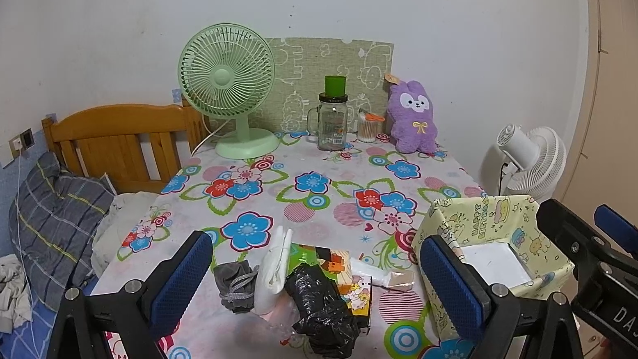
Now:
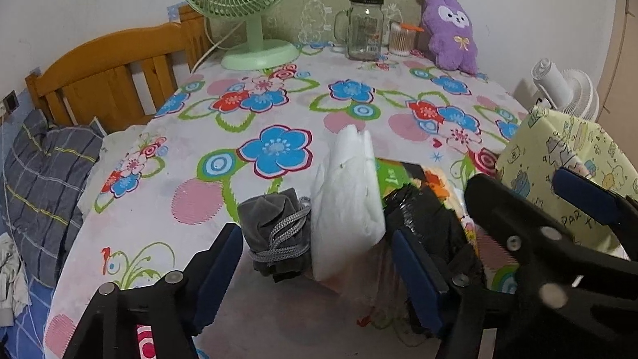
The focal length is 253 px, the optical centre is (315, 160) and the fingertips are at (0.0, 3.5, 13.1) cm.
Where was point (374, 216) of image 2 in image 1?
[279, 279]
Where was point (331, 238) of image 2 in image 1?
[260, 289]
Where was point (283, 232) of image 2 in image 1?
[237, 284]
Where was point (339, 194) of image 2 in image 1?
[264, 266]
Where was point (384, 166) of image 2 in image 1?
[301, 250]
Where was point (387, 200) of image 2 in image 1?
[293, 271]
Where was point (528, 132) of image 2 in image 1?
[429, 221]
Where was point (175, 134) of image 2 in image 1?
[177, 211]
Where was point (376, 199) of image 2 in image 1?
[282, 270]
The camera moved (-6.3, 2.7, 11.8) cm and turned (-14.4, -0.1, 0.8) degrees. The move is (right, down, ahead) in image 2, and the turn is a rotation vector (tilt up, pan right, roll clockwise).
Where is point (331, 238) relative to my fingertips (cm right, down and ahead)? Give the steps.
In image 1: (260, 289)
Lens distortion: too large to triangulate
Estimated depth ≈ 13.5 cm
Right of the camera = (x - centre x) · depth / focal length = (331 - 315) · 13.5 / 253 = 0.9 cm
Down from the camera = (y - centre y) · depth / focal length = (238 - 160) · 13.5 / 253 = 4.2 cm
Offset = (right, down, depth) - fingertips = (0.9, 4.2, 13.5) - (0.0, 3.5, 13.1) = (0.9, 0.7, 0.4) cm
Between the fingers? yes
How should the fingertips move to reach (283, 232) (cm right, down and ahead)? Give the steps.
In image 1: (237, 284)
Lens distortion: too large to triangulate
Estimated depth ≈ 15.2 cm
Right of the camera = (x - centre x) · depth / focal length = (283 - 315) · 15.2 / 253 = -1.9 cm
Down from the camera = (y - centre y) · depth / focal length = (232 - 160) · 15.2 / 253 = 4.3 cm
Offset = (right, down, depth) - fingertips = (-1.9, 4.3, 15.2) - (0.0, 3.5, 13.1) = (-1.9, 0.8, 2.1) cm
Between the fingers? no
